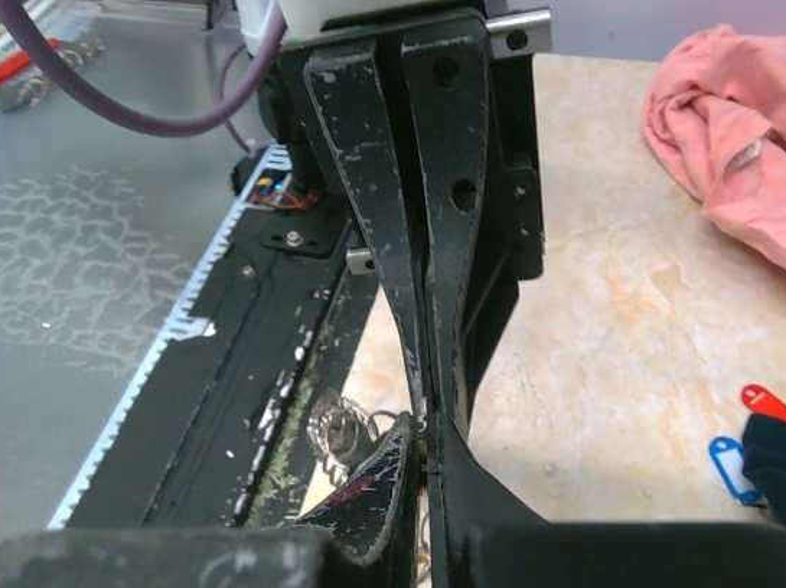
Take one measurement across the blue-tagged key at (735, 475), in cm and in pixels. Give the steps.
Actual size ≈ 4.9 cm
Edge pixels: (720, 437), (748, 505)
Apparent size = √((748 − 720)² + (505 − 437)²) = 74 px
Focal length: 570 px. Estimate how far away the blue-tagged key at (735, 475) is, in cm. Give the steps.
Depth = focal length × actual size ÷ apparent size = 570 × 4.9 ÷ 74 = 37.7 cm
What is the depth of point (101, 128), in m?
0.62
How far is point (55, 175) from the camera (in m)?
0.58
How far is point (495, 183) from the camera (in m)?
0.18
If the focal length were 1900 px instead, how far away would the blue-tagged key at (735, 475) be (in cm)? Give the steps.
Depth = focal length × actual size ÷ apparent size = 1900 × 4.9 ÷ 74 = 125.8 cm
